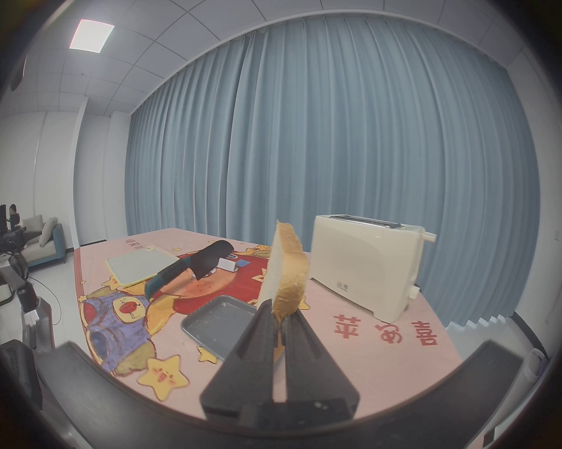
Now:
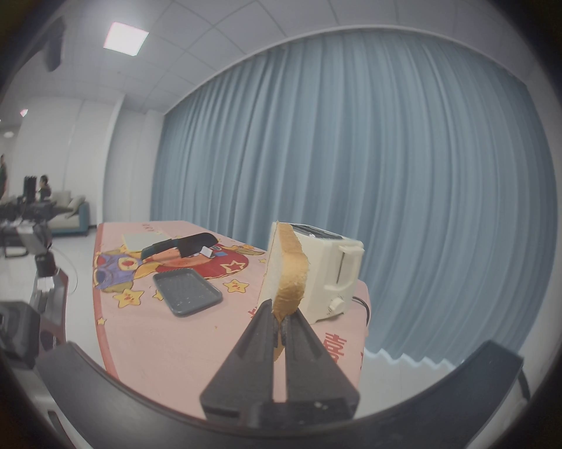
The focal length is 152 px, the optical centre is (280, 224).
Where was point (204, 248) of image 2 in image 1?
[221, 261]
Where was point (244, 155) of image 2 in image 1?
[228, 146]
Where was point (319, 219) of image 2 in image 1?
[321, 206]
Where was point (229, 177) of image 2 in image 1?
[214, 173]
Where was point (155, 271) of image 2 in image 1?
[176, 312]
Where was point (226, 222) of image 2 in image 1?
[217, 223]
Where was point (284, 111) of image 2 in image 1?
[270, 97]
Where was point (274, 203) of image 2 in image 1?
[270, 195]
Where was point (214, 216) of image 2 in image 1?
[202, 218]
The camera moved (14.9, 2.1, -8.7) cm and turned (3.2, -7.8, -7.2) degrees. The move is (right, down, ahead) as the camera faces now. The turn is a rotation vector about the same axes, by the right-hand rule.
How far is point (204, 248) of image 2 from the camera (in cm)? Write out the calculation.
Same point in image 1: (221, 261)
Lens distortion: too large to triangulate
Estimated depth ~ 49.7 cm
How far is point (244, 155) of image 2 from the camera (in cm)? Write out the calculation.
Same point in image 1: (228, 146)
Lens distortion: too large to triangulate
Estimated depth ~ 134.1 cm
